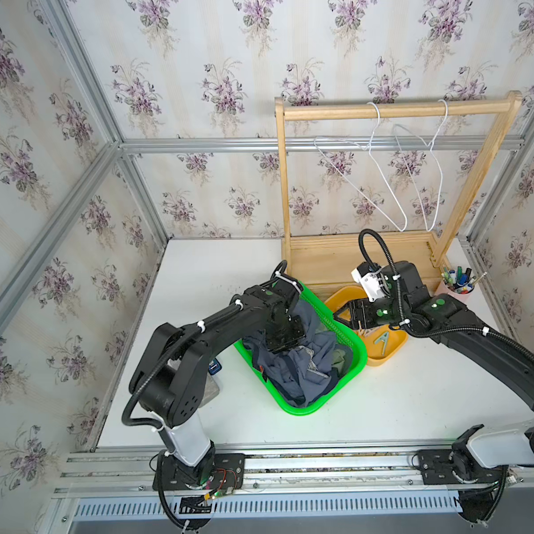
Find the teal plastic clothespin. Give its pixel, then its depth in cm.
(383, 337), 95.4 cm
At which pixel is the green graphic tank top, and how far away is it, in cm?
(343, 354), 88.0 cm
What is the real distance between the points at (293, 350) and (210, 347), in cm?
35.3
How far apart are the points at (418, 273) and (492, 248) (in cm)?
73.8
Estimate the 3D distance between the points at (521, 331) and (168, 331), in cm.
104.9
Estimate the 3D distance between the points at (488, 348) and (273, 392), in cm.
48.5
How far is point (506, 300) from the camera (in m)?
1.110
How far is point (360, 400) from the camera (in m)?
0.847
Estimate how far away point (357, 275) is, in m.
0.747
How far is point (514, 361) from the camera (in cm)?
47.7
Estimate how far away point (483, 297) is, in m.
1.075
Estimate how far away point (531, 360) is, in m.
0.463
